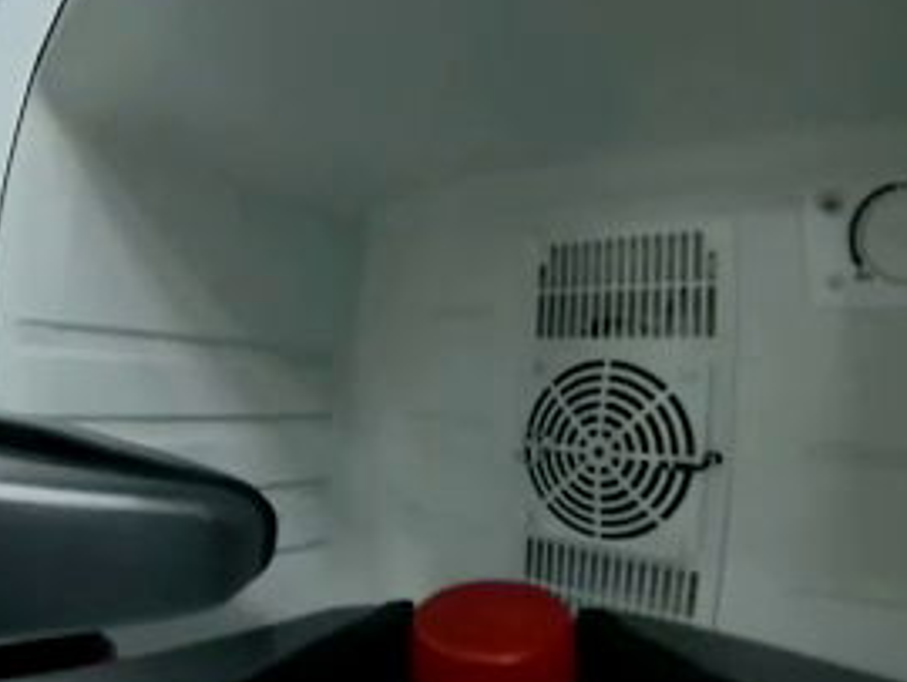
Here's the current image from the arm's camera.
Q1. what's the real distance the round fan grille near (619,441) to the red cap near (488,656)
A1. ~14.5 centimetres

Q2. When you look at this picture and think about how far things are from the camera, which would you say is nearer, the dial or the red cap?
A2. The red cap

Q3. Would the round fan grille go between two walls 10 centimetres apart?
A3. Yes

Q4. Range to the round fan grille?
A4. ~21.5 centimetres

